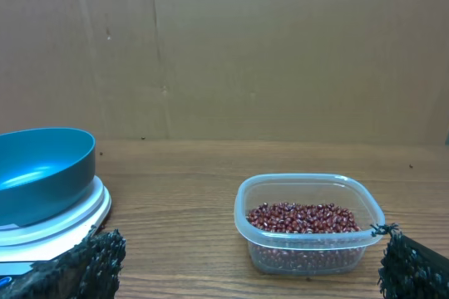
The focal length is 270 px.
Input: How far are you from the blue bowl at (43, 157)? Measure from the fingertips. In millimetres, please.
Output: 436mm
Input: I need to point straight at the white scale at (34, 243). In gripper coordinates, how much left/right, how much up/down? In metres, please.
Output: 0.249m to the left, 0.151m down
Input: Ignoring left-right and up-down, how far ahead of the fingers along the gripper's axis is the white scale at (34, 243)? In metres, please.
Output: 0.154m
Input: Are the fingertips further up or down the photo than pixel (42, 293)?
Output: up
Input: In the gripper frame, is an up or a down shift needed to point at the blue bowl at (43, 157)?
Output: down
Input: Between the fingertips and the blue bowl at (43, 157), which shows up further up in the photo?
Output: the blue bowl at (43, 157)
